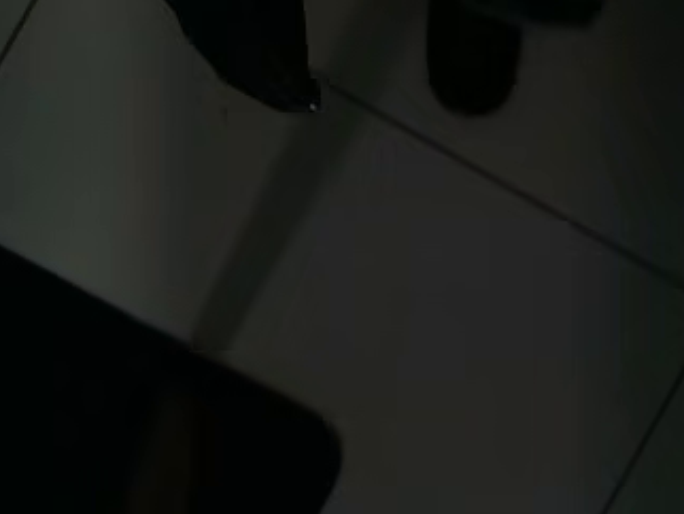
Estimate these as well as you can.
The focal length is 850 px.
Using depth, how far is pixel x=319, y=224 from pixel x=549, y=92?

Measured in 3D, the distance from pixel x=319, y=224 to pixel x=549, y=92 is 8.0 in.

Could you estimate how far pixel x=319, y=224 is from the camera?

Pixel x=319, y=224 sits 25.8 in from the camera.

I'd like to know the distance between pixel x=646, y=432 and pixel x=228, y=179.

The real-world distance between pixel x=646, y=432 and pixel x=228, y=179 is approximately 15.1 in.

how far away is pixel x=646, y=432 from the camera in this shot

From the viewpoint of this photo, pixel x=646, y=432 is 25.7 in away.

